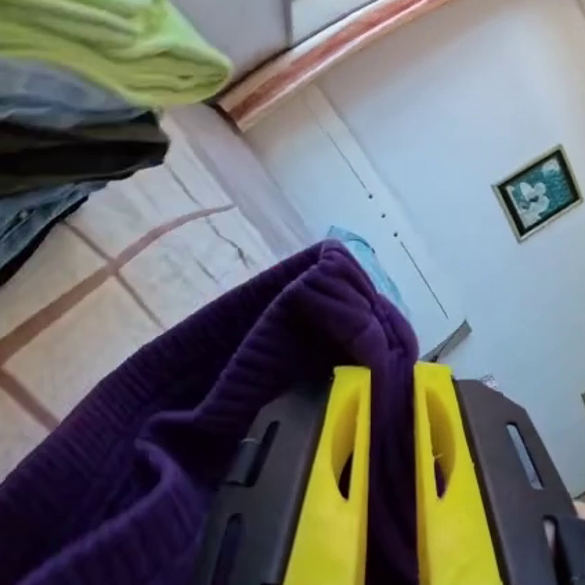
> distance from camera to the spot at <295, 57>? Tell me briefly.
Maybe 2.12 m.
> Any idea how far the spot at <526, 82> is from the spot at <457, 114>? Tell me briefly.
roughly 0.64 m
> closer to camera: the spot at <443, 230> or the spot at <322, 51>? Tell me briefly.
The spot at <322, 51>, I think.
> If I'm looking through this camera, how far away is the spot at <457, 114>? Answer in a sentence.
It's roughly 2.54 m from the lens.
